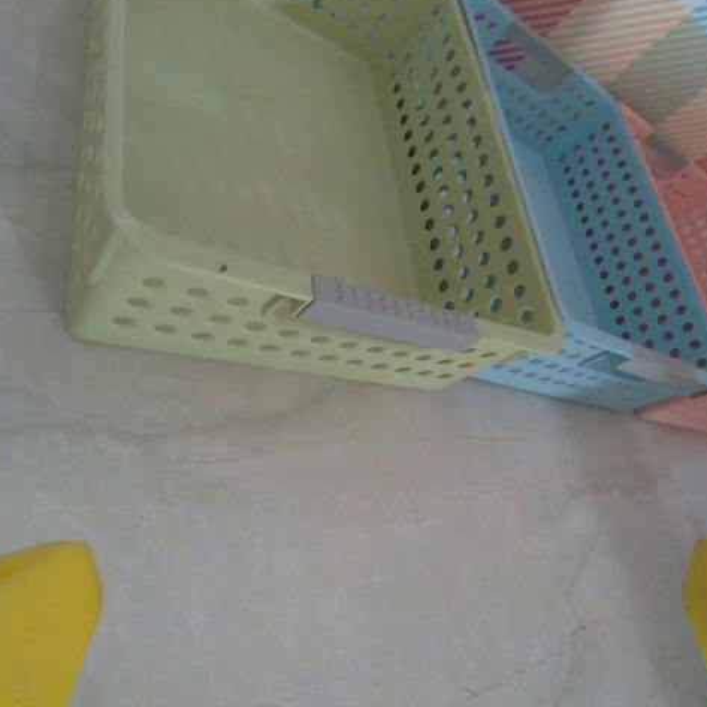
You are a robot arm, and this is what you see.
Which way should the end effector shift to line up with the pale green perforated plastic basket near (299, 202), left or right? left
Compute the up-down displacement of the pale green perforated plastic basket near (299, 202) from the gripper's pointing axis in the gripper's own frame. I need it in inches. up: 0.1 inches
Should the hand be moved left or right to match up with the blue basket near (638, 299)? right
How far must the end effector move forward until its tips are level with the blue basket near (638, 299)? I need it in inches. 14.7 inches
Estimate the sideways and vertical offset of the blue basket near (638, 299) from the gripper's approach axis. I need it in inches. right: 8.0 inches / down: 3.8 inches
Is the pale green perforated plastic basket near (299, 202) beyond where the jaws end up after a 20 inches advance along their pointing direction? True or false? false
